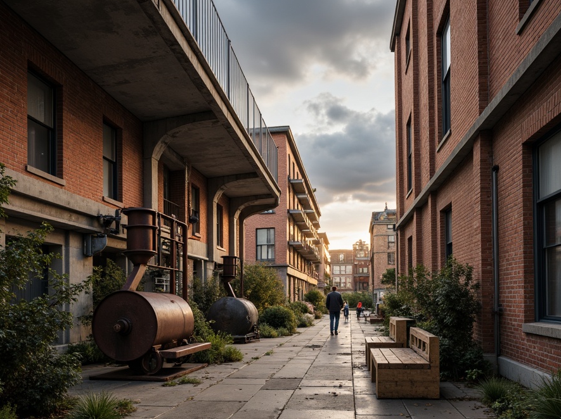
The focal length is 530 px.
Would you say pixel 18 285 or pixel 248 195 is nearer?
pixel 18 285

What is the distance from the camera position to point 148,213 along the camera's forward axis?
985cm

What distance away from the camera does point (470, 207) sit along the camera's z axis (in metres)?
10.3

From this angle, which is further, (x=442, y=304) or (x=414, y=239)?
(x=414, y=239)

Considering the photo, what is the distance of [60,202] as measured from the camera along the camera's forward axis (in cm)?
982

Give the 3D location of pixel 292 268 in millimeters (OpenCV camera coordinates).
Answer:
(902, 4502, 39836)

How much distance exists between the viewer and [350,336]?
1976 cm

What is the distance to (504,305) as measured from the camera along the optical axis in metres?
8.56

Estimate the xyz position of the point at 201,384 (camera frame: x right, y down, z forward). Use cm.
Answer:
(-127, 281, 829)

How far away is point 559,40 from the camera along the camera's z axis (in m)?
6.25

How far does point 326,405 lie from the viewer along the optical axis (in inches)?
264

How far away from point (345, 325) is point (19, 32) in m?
23.2

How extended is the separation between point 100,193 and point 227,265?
6.43 meters

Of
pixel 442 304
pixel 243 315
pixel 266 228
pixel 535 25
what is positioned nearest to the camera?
pixel 535 25

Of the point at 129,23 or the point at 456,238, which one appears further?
the point at 456,238

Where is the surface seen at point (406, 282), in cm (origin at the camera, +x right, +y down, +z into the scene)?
(294, 172, 1239)

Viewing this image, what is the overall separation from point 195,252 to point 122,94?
7.07 metres

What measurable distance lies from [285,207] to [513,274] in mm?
29948

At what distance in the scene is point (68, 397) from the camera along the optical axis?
646 cm

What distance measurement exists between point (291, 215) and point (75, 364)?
114 feet

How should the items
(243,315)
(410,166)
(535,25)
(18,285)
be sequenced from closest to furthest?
(18,285)
(535,25)
(243,315)
(410,166)

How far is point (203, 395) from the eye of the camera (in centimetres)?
732

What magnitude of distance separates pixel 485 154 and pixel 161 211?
974 centimetres
